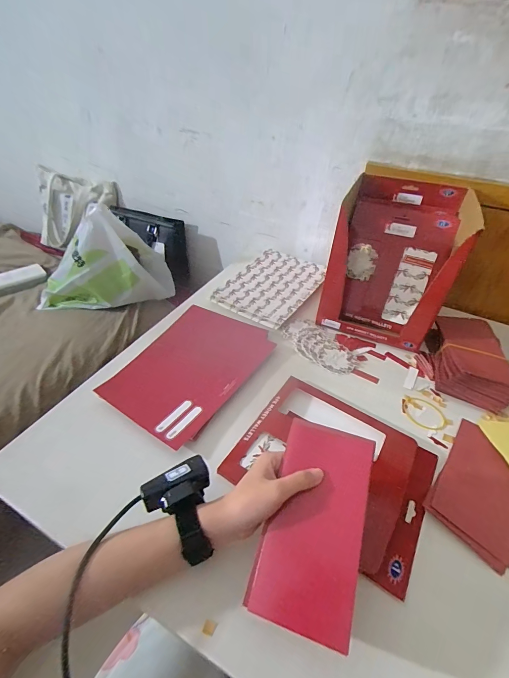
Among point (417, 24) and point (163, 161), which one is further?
point (163, 161)

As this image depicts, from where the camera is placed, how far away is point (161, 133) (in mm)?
858

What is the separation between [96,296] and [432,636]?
0.87 metres

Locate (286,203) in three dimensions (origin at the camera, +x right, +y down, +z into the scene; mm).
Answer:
(81, -345, 814)

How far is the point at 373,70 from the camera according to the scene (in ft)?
1.97

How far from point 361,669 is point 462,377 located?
39.8 centimetres

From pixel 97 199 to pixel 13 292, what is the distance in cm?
36.2

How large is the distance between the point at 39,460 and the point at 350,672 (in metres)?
0.42

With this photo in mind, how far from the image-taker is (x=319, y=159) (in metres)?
0.72

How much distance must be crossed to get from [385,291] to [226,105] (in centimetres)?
58.0

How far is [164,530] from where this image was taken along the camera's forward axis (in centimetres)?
30.6

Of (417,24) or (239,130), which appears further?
(239,130)

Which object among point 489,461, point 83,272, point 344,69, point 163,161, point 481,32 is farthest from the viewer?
point 163,161

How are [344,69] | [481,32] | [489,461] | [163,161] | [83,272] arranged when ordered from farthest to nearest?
[163,161], [83,272], [344,69], [481,32], [489,461]

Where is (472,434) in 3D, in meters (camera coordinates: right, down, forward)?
(0.322, 0.141, 0.472)

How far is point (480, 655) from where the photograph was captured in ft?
0.96

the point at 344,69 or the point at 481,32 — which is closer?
the point at 481,32

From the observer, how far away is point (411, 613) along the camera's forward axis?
30.8 cm

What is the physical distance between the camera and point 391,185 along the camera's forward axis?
26.03 inches

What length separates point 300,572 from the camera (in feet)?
0.96

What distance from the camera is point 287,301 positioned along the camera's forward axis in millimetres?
684

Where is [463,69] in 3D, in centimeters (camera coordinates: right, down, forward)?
(35.9, -46.4, 55.0)

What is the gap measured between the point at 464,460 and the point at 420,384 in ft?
0.46
